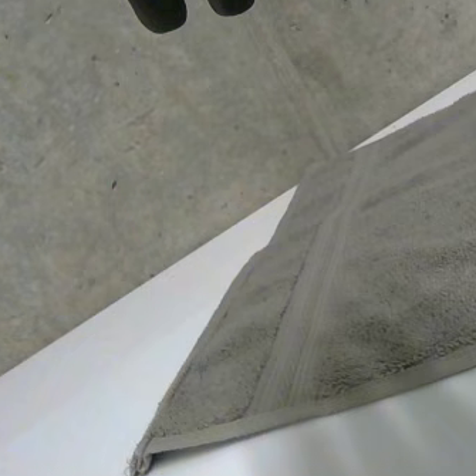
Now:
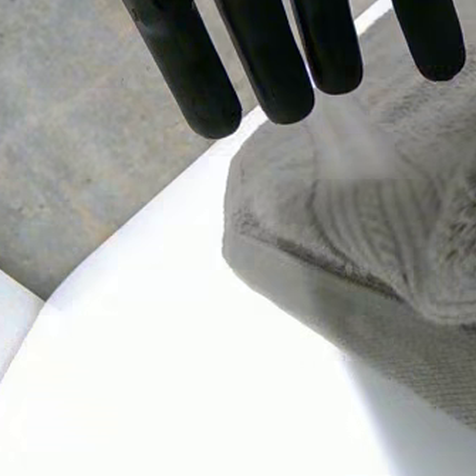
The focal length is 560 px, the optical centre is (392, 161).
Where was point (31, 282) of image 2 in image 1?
out of view
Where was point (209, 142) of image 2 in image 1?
[47, 340]
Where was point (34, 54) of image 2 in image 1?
out of view
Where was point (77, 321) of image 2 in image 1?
out of view
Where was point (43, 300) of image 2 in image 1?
out of view
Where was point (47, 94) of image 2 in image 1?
out of view
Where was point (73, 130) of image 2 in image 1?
out of view
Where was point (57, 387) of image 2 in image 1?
out of view
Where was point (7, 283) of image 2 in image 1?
out of view
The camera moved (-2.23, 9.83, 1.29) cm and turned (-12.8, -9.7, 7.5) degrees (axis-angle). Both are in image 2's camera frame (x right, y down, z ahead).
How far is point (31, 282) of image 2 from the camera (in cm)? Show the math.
In image 1: out of view, so can't triangulate
Depth ≈ 55.9 cm
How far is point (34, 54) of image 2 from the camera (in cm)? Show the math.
In image 1: out of view, so can't triangulate
Depth ≈ 51.5 cm
